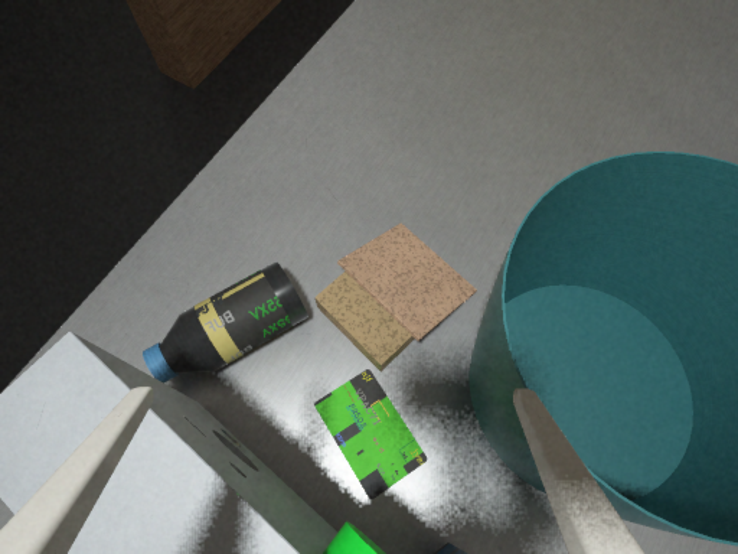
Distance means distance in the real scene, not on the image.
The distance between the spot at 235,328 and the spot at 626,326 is 0.325 meters.
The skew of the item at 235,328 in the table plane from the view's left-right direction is 32°.
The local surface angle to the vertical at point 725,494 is 5°.
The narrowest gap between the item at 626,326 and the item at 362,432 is 0.049 meters.
